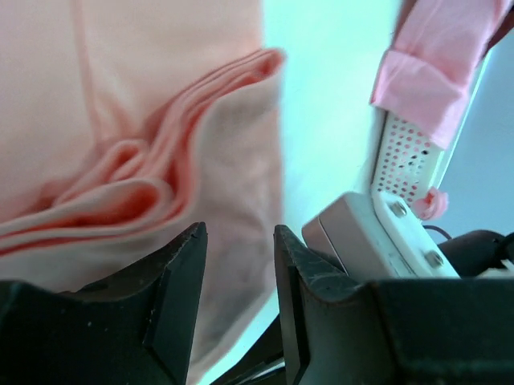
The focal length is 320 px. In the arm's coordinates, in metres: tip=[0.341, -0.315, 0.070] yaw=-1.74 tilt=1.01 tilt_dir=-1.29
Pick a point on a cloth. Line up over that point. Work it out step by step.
Cloth: at (434, 55)
Going straight down, the gripper lands at: (204, 215)
Offset right in the picture ≈ 0.334 m
Offset up in the picture ≈ 0.055 m
Picture right, in the arm's axes = (cos(yaw), sin(yaw)) = (cos(-1.74), sin(-1.74)) = (-0.168, -0.986)
Picture up, in the arm's axes = (-sin(yaw), cos(yaw)) = (0.986, -0.168)
Move = offset right * picture right + offset up * picture up = 0.334 * (-0.168, -0.986) + 0.055 * (0.986, -0.168) = (-0.002, -0.339) m
Goal = tip + move = (0.341, -0.315) + (-0.002, -0.339) = (0.339, -0.654) m
Distance to move = sqrt((-0.002)^2 + (-0.339)^2) = 0.339 m
Lined up before moving (within 0.02 m)? 0.339 >= 0.02, so no
